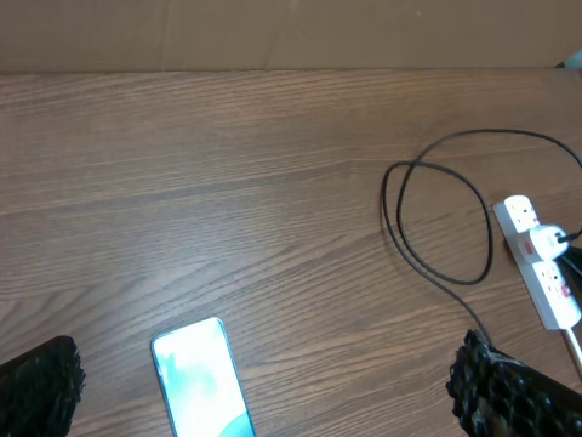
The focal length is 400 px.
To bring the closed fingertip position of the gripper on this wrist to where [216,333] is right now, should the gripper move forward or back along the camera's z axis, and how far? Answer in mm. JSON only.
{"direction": "forward", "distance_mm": 325}

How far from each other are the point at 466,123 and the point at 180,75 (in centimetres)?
48.3

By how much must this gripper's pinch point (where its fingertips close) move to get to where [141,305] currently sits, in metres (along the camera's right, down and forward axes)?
(-0.153, 0.057, 0.311)

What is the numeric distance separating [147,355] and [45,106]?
301 millimetres

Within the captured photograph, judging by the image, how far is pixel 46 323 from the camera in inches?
14.53

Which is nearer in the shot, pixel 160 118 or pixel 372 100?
pixel 160 118

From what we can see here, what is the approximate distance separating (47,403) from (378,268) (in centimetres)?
48.2

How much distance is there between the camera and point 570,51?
803 mm

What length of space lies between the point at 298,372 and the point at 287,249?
5.63 inches

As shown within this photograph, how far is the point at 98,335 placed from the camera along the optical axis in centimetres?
38.3

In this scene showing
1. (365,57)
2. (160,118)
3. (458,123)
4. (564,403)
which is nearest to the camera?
(564,403)

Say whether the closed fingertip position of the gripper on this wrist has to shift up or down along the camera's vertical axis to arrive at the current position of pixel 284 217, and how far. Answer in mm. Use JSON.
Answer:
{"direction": "up", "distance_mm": 35}

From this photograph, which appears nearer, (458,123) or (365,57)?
(365,57)

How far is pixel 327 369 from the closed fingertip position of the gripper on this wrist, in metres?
0.396

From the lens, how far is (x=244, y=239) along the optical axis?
472mm

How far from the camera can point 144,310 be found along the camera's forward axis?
1.333 feet

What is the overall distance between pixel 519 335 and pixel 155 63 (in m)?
0.632

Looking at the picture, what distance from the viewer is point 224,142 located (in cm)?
50.5

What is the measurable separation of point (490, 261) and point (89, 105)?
59.7 cm

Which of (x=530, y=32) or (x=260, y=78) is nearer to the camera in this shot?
(x=260, y=78)

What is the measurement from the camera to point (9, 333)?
355 millimetres

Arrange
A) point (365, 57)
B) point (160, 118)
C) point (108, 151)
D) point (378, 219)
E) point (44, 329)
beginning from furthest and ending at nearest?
1. point (365, 57)
2. point (378, 219)
3. point (160, 118)
4. point (108, 151)
5. point (44, 329)

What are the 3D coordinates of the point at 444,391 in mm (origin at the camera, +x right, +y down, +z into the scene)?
(196, 222, 511)

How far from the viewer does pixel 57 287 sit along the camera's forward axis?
0.383 meters

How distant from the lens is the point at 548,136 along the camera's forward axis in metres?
0.771

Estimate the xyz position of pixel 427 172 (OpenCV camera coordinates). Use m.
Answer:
(0.211, -0.071, 0.620)

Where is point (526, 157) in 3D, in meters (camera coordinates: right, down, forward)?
(0.425, -0.111, 0.725)
